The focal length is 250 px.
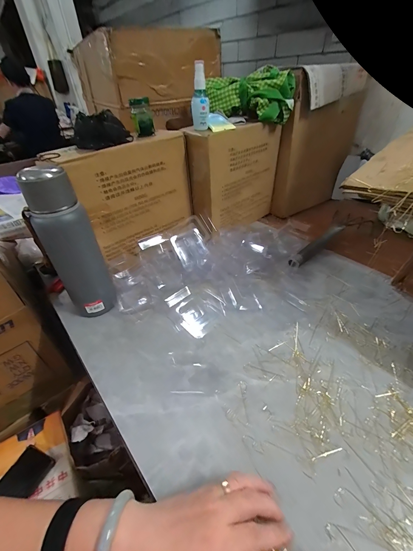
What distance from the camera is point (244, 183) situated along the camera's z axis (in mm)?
691

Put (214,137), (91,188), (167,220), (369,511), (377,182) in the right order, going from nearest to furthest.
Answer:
(369,511) → (377,182) → (91,188) → (214,137) → (167,220)

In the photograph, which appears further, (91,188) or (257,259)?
(257,259)

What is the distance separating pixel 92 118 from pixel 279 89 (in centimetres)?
42.6

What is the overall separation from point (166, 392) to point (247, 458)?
0.14m

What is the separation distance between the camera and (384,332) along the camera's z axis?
45.0 centimetres

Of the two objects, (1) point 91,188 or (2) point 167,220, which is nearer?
(1) point 91,188

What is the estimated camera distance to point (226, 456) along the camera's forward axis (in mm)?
311

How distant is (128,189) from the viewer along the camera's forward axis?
1.741 ft

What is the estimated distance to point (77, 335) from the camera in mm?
478

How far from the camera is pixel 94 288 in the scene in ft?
1.77

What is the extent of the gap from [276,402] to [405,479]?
15.5 centimetres

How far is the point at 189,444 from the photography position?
325 millimetres

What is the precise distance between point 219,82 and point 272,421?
764 millimetres

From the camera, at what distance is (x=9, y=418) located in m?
0.66

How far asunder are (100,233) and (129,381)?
30.4 centimetres

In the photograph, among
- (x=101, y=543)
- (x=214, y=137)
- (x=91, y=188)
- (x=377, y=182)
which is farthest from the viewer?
(x=214, y=137)

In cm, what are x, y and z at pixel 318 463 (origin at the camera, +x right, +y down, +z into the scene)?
(13.5, 22.7, 30.2)

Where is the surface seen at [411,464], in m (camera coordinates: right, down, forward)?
(0.244, 0.225, 0.298)

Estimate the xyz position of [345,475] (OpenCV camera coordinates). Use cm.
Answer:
(16.2, 23.3, 29.2)

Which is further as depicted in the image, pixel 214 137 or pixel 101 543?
pixel 214 137

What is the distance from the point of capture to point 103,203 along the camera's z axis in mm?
499

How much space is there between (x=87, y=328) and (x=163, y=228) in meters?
0.29
